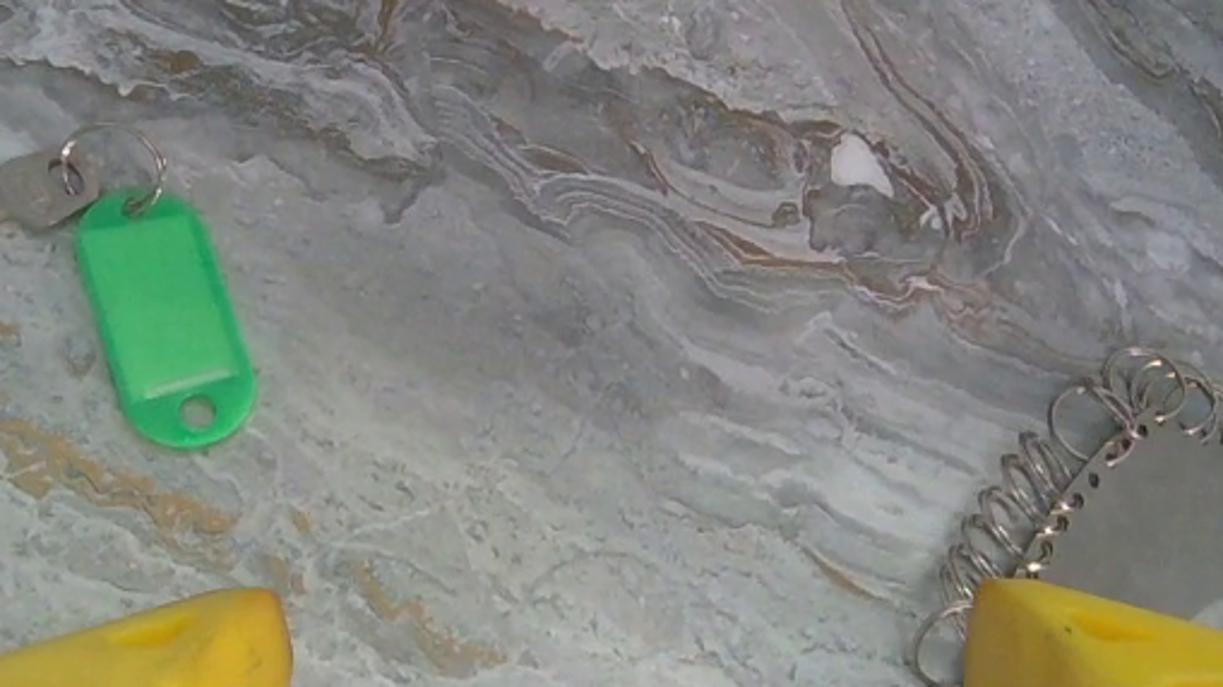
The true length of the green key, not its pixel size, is 4.9 cm.
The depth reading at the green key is 16.4 cm.
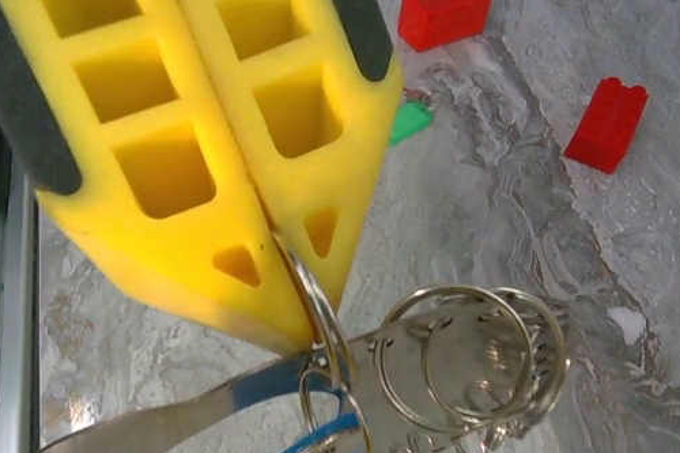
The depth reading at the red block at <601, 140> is 31.7 cm.
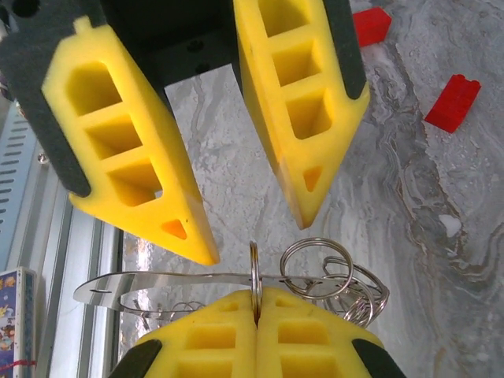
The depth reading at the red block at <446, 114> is 31.2 cm.
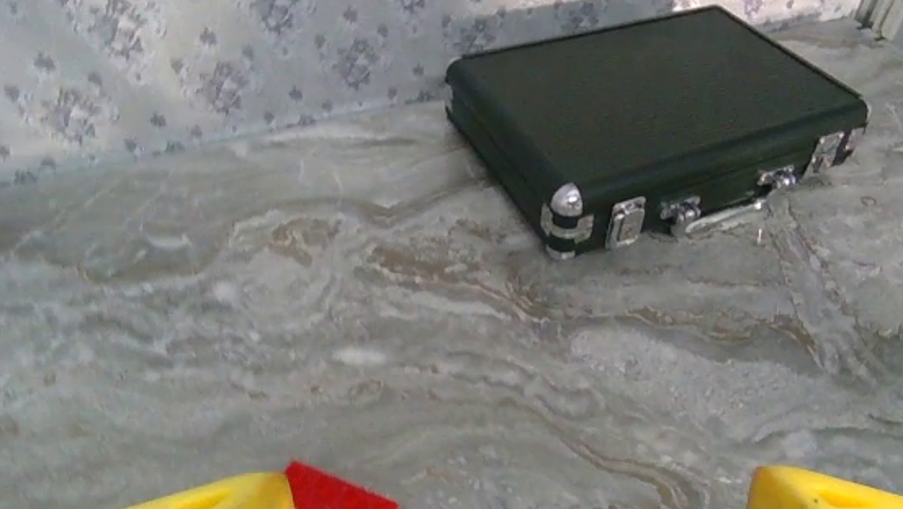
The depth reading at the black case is 46.9 cm.
